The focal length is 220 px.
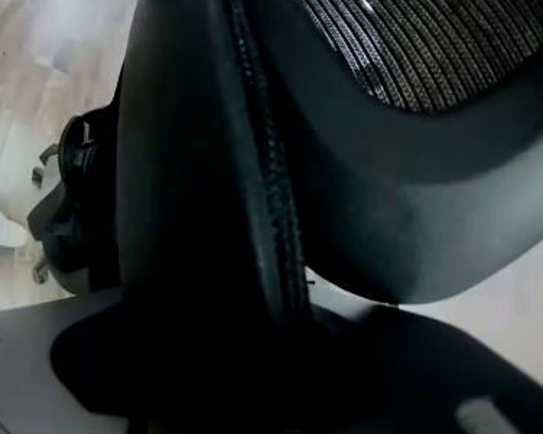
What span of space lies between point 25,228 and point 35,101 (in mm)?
569

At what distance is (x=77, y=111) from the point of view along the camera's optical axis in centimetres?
67.6

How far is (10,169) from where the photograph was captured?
431 mm

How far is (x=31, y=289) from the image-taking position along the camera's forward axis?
0.494 m

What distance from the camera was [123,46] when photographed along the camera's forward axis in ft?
2.967

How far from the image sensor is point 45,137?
1.806ft

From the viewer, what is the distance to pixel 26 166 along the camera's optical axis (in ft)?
1.603

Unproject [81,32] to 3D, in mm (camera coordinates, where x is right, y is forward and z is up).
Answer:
(-1025, 632, 1028)

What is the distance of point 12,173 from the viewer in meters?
0.438

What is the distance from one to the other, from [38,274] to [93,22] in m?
1.470

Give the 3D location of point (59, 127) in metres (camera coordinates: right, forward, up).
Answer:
(-0.915, 0.607, 0.363)

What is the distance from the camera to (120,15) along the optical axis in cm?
86.0

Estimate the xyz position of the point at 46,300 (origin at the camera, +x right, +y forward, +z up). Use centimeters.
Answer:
(-80.0, 54.2, -37.5)

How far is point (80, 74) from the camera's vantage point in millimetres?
668
